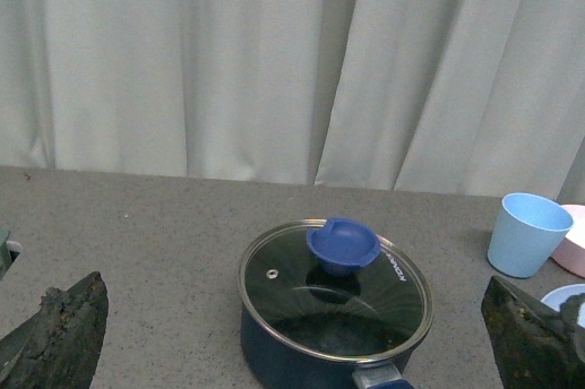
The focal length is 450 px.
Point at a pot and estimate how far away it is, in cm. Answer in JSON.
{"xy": [324, 363], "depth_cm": 33.2}
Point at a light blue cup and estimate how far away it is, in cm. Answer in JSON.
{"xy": [533, 225], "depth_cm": 50.7}
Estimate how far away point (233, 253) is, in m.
0.563
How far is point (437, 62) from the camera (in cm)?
60.5
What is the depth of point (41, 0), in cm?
57.3
